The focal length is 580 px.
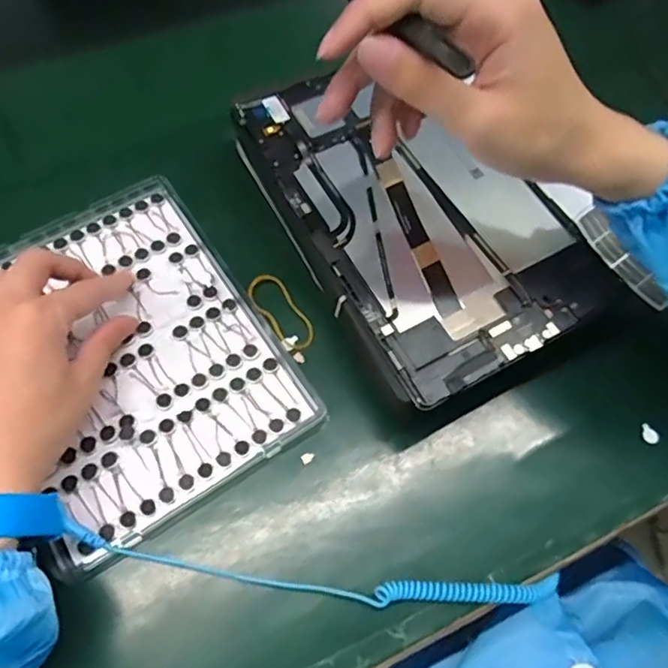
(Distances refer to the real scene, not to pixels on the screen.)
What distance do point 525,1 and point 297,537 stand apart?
0.282 meters

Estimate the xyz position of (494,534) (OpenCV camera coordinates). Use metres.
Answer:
(0.090, 0.112, 0.324)

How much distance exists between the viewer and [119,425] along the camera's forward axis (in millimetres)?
338

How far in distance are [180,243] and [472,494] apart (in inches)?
9.79

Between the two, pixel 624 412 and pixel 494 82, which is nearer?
pixel 494 82

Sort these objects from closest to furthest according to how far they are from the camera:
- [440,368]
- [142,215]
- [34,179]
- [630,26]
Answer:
[440,368]
[142,215]
[34,179]
[630,26]

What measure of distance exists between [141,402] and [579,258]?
282mm

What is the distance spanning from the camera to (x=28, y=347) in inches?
11.10

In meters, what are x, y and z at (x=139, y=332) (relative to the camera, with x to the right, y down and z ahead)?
(-0.122, -0.001, 0.364)

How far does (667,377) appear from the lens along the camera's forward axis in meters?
0.353

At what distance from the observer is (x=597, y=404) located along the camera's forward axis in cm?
37.1

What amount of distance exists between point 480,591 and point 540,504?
0.063 m

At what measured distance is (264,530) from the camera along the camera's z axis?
326mm

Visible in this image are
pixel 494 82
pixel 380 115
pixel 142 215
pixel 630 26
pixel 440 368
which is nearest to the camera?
pixel 494 82

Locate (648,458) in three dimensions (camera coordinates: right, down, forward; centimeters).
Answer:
(19.4, 7.7, 35.7)

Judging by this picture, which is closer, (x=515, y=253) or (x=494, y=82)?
(x=494, y=82)

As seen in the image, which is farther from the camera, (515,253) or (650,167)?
(515,253)

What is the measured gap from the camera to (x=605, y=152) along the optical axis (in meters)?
0.265

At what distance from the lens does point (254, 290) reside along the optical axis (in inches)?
15.24

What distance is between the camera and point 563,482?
34.6 cm

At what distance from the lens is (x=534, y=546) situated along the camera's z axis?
1.065 feet

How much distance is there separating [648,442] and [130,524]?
31.0 centimetres

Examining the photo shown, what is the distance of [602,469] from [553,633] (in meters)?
0.130
